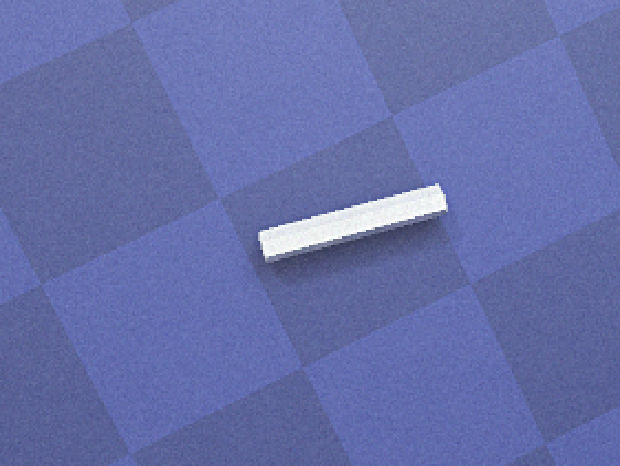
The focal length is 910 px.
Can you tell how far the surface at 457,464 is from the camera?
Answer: 273 millimeters
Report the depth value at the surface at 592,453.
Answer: 274 millimeters
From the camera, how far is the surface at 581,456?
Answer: 274 millimeters
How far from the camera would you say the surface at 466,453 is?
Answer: 272 millimeters
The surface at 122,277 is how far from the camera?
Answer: 261 millimeters
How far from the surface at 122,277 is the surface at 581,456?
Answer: 145 millimeters
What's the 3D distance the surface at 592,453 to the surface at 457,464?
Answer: 41 millimeters
